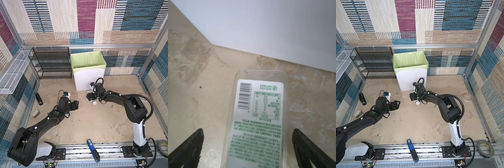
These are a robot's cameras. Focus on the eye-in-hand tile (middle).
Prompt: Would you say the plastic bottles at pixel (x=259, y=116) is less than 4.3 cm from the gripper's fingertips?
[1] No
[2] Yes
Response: 2

